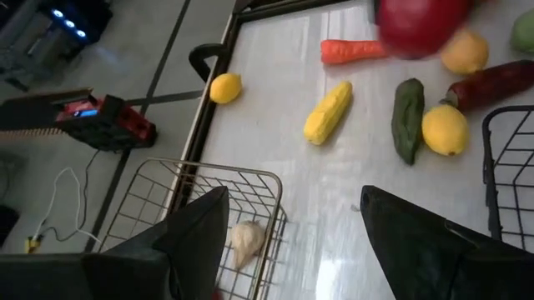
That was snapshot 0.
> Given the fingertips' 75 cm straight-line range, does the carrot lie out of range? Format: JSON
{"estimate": false}
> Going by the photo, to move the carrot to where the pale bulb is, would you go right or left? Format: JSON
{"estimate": "left"}
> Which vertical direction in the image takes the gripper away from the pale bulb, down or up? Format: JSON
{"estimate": "up"}
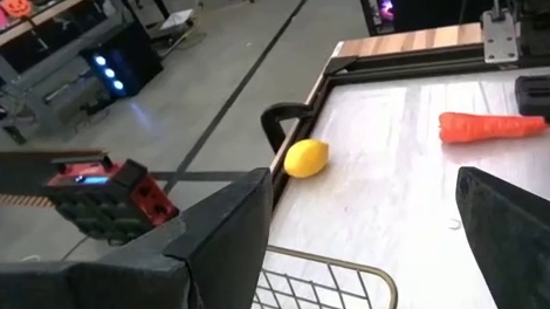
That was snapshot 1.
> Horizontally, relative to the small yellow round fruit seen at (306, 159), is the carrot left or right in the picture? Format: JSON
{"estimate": "right"}
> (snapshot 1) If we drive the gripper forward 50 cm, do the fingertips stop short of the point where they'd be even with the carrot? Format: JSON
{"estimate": false}
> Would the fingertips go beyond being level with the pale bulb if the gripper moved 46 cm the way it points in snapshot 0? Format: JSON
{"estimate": true}
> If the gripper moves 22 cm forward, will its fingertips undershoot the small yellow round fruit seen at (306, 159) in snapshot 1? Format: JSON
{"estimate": true}
